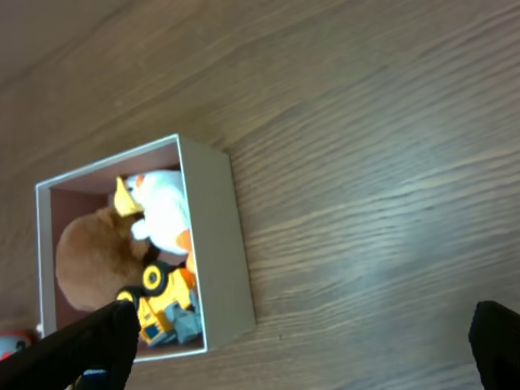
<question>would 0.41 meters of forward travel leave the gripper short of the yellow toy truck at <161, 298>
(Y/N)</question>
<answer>N</answer>
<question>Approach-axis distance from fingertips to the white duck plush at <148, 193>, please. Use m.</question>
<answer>0.261 meters</answer>
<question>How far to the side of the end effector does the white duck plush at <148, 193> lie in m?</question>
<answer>left 0.159 meters</answer>
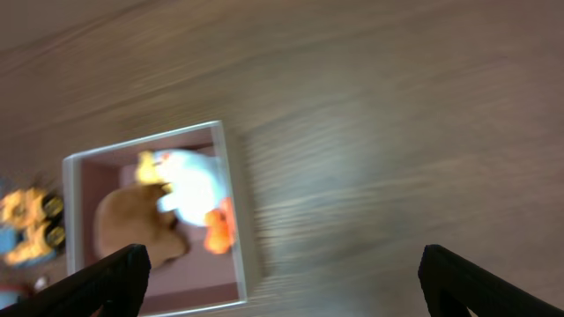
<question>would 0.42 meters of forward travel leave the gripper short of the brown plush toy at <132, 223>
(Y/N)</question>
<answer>N</answer>
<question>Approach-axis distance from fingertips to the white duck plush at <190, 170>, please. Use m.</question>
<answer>0.226 meters</answer>
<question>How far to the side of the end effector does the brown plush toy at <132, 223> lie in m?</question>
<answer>left 0.173 meters</answer>
